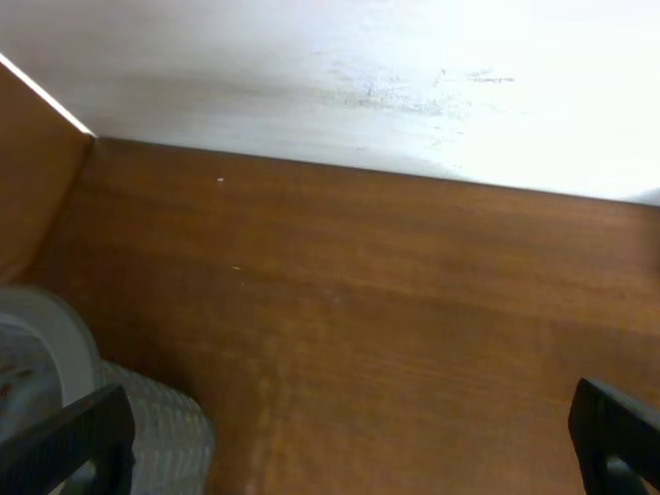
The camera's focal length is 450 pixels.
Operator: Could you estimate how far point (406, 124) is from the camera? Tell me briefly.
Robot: Depth: 47.2 centimetres.
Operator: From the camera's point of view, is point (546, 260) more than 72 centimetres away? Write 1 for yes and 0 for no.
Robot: 0
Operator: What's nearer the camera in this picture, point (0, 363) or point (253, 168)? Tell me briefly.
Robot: Point (0, 363), by the look of it.
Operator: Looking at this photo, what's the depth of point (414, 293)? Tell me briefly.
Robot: Estimated at 49.7 centimetres.
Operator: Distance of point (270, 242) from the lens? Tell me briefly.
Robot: 55.1 centimetres, roughly.
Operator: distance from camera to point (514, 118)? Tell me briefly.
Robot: Roughly 42.1 centimetres from the viewpoint.
